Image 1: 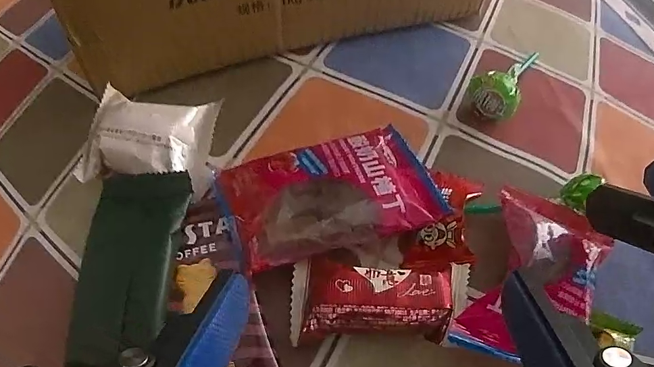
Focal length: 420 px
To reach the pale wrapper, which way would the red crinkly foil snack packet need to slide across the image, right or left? left
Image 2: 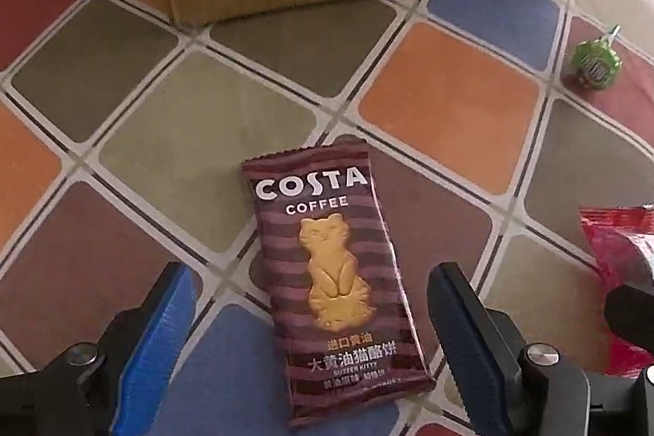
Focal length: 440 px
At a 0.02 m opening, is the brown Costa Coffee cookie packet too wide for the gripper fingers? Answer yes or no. yes
